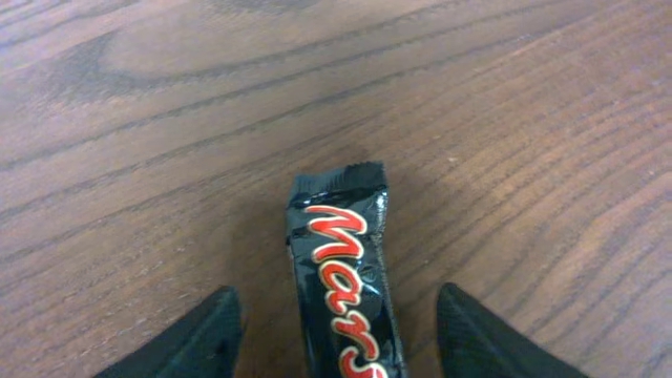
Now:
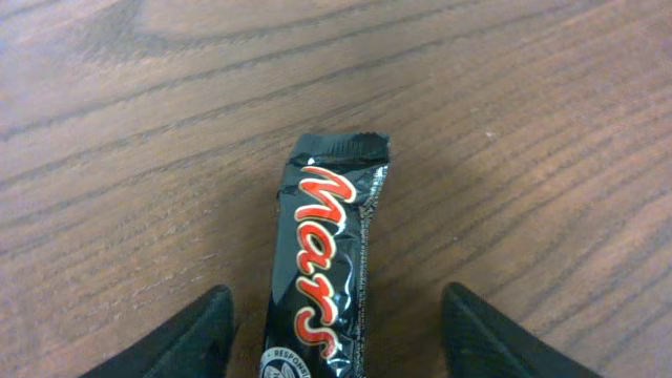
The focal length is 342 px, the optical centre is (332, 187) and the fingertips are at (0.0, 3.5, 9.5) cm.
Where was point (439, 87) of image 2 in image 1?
[402, 117]
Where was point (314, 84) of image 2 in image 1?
[282, 118]
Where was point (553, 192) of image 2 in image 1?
[513, 212]
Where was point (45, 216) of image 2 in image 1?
[5, 265]
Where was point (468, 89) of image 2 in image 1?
[430, 118]
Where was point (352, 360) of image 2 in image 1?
out of view
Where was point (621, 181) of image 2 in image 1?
[572, 197]
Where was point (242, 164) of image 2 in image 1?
[213, 200]
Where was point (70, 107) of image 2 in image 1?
[34, 149]
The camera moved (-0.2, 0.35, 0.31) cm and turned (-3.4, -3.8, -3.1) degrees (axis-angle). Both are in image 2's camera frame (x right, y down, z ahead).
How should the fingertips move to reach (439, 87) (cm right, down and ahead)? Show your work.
Match in image 1: (402, 117)
Lens distortion: small
Corrected for the turn = (402, 117) rotated by (3.4, 3.8, 3.1) degrees = (432, 99)
Disparity in y = 99 − 87 = 12 px
Pixels from centre = 99 − 187 = -88 px
Depth = (focal length × move down − pixels from centre × move ahead) ÷ disparity = (342 × 0.35 − (-88) × 0.31) ÷ 12 = (119.7 − (-27.28)) ÷ 12 = 146.98 ÷ 12 = 12.2 cm
Right of the camera = (x − centre x) × depth ÷ focal length = (439 − 332) × 12.2 ÷ 342 = 3.8 cm
Down from the camera = (y − centre y) × depth ÷ focal length = (87 − 187) × 12.2 ÷ 342 = -3.6 cm
From the fingertips = (right, down, depth) − fingertips = (3.8, -3.6, 12.2) − (0.0, 3.5, 9.5) = (3.8, -7.1, 2.7) cm
Between the fingers? no
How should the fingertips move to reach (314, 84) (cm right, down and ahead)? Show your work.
Match in image 1: (282, 118)
Lens distortion: small
Corrected for the turn = (282, 118) rotated by (3.4, 3.8, 3.1) degrees = (309, 95)
Disparity in y = 95 − 84 = 11 px
Pixels from centre = 95 − 187 = -92 px
Depth = (focal length × move down − pixels from centre × move ahead) ÷ disparity = (342 × 0.35 − (-92) × 0.31) ÷ 11 = (119.7 − (-28.52)) ÷ 11 = 148.22 ÷ 11 = 13.5 cm
Right of the camera = (x − centre x) × depth ÷ focal length = (314 − 332) × 13.5 ÷ 342 = -0.7 cm
Down from the camera = (y − centre y) × depth ÷ focal length = (84 − 187) × 13.5 ÷ 342 = -4.1 cm
From the fingertips = (right, down, depth) − fingertips = (-0.7, -4.1, 13.5) − (0.0, 3.5, 9.5) = (-0.7, -7.6, 4.0) cm
Between the fingers? no
